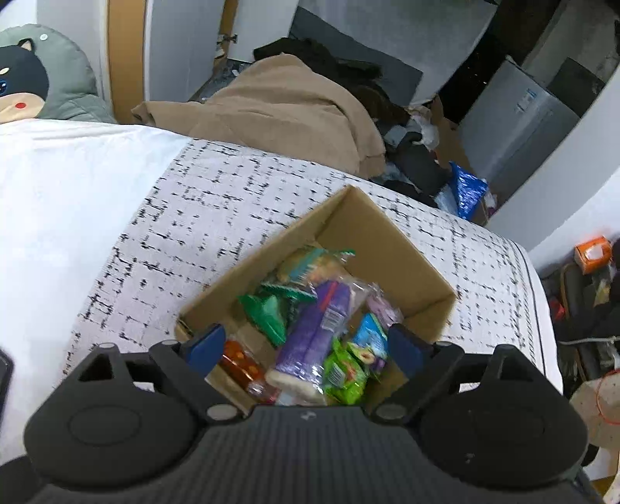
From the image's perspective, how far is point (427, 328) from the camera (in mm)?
248

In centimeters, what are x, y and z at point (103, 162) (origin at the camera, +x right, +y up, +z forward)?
(-28.7, 13.5, 31.6)

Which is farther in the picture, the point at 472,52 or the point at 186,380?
the point at 472,52

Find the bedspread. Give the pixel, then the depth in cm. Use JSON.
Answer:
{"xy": [233, 202], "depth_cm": 34.3}

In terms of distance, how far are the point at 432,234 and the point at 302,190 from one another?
211 millimetres

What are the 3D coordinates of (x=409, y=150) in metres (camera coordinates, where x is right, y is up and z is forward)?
(0.505, 0.528, 1.280)

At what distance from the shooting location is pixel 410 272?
0.28 m

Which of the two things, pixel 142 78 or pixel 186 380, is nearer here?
pixel 186 380

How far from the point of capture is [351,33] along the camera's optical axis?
1.31 m

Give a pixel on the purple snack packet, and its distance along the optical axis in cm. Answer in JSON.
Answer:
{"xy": [310, 341], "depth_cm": 22.3}

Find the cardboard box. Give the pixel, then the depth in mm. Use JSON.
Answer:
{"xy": [391, 248], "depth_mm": 277}

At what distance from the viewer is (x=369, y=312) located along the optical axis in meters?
0.27

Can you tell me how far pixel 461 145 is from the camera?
4.374 feet

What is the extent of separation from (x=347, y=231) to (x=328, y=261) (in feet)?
0.15

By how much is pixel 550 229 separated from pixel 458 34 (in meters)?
1.35

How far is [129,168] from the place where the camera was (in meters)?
0.32

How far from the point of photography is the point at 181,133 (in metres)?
0.50

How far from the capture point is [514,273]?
430 millimetres

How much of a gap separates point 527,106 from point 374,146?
81.1 cm

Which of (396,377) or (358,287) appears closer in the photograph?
(396,377)
